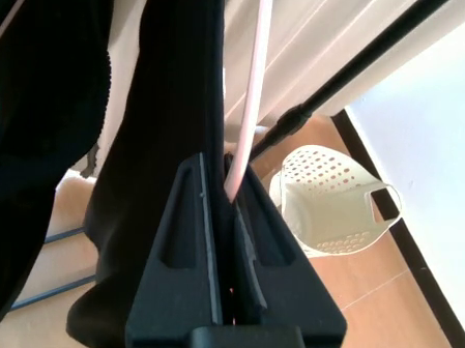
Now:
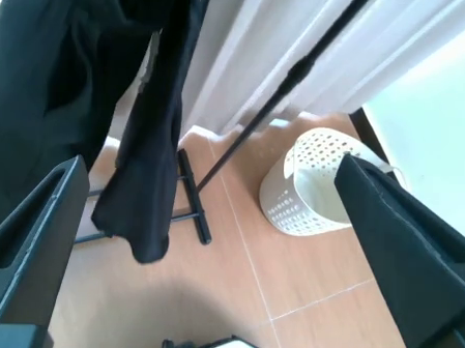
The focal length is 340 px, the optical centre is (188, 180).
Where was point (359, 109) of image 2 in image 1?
[342, 110]
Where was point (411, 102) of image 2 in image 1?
[397, 103]
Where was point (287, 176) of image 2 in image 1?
[274, 204]
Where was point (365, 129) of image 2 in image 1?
[348, 132]
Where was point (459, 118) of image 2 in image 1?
[449, 122]
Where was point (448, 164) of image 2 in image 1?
[440, 170]
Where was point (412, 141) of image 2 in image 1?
[400, 145]
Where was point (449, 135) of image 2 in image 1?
[440, 139]
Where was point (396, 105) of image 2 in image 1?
[380, 107]
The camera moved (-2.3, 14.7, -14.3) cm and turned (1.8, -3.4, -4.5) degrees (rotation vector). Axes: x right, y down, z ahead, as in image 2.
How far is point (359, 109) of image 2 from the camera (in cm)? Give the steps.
Same point in image 1: (342, 110)
Lens distortion: small
Corrected for the turn = (342, 110) rotated by (-1.8, 3.4, 4.5) degrees = (371, 133)
Parallax in y = 133 - 109 = 24 px
Pixels from centre = 133 - 180 = -47 px
Depth = (focal length * move down - pixels from centre * move ahead) / parallax = (340 * 14.7 - (-47) * (-14.3)) / 24 = (4998 - 672.1) / 24 = 4325.9 / 24 = 180.2 cm
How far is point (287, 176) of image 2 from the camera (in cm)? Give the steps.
Same point in image 1: (274, 204)
Lens distortion: small
Corrected for the turn = (274, 204) rotated by (-1.8, 3.4, 4.5) degrees = (293, 223)
Parallax in y = 223 - 176 = 47 px
Pixels from centre = 223 - 180 = 43 px
Depth = (focal length * move down - pixels from centre * move ahead) / parallax = (340 * 14.7 - 43 * (-14.3)) / 47 = (4998 - (-614.9)) / 47 = 5612.9 / 47 = 119.4 cm
